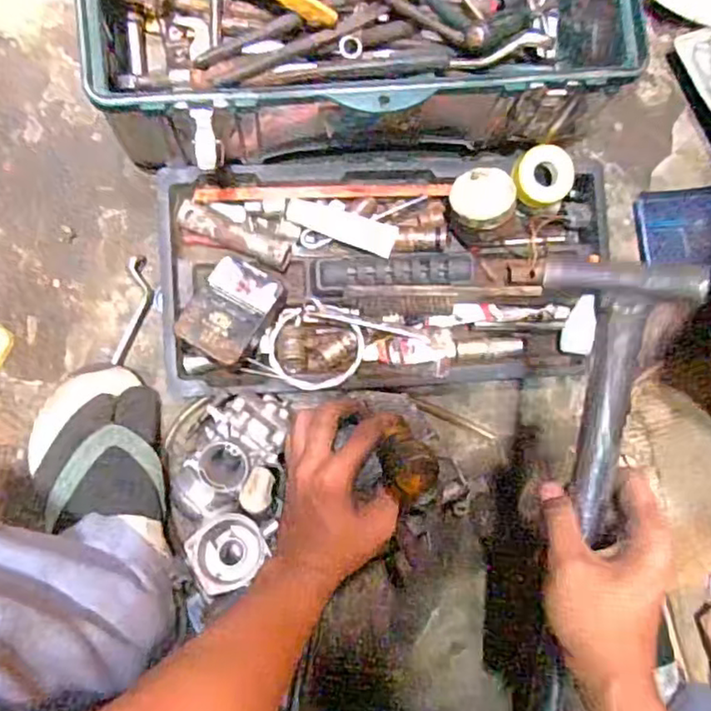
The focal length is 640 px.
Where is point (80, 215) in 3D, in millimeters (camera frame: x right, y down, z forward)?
(-266, -136, 614)

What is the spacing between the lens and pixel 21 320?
23.32 inches

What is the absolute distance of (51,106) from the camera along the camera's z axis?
24.12 inches

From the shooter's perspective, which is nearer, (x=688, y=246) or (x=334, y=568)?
(x=334, y=568)

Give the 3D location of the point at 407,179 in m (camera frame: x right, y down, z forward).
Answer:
(0.051, -0.171, 0.617)

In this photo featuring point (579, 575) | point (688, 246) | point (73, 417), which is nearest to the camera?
point (579, 575)

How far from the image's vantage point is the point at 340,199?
0.612m

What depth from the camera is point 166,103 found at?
478mm

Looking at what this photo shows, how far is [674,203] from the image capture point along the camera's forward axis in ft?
2.175

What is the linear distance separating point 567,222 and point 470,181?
0.116 m

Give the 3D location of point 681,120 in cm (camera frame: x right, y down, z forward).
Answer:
(34.8, -25.1, 67.9)

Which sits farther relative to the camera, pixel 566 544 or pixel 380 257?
pixel 380 257

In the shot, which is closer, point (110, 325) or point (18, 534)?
point (18, 534)

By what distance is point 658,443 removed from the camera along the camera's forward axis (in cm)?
59.8

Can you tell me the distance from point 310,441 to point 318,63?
1.096ft

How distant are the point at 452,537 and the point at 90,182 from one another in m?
0.498

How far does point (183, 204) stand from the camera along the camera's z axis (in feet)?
1.929

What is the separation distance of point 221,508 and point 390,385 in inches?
7.57

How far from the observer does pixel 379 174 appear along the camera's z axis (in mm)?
610

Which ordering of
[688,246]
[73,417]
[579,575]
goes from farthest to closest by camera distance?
[688,246] > [73,417] > [579,575]

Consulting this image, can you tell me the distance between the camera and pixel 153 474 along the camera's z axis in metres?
0.547

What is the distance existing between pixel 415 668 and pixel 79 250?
51.8 cm

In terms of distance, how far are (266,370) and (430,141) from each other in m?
0.262
